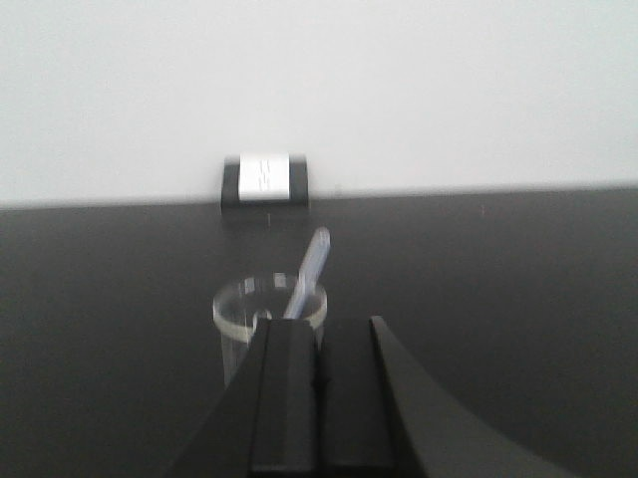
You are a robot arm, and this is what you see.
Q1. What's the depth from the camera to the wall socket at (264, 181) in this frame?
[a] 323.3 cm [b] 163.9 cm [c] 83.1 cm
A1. c

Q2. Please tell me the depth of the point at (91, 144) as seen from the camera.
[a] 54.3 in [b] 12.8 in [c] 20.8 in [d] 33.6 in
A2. d

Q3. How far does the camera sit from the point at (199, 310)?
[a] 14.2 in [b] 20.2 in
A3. b

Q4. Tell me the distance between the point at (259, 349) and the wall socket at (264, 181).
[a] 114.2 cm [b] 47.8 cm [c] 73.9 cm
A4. c

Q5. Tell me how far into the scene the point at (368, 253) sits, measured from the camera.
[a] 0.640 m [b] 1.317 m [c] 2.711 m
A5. a

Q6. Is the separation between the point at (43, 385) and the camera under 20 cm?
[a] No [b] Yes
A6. a

